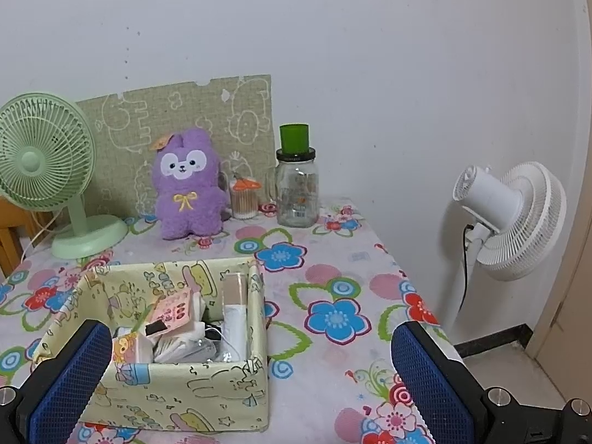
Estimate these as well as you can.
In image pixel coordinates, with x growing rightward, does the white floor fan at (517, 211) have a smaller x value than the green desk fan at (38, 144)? no
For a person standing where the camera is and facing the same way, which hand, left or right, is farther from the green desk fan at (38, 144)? right
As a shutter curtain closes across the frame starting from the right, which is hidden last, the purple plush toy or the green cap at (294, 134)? the purple plush toy
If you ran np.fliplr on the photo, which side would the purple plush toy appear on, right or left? right
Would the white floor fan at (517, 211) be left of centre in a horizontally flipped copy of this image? yes
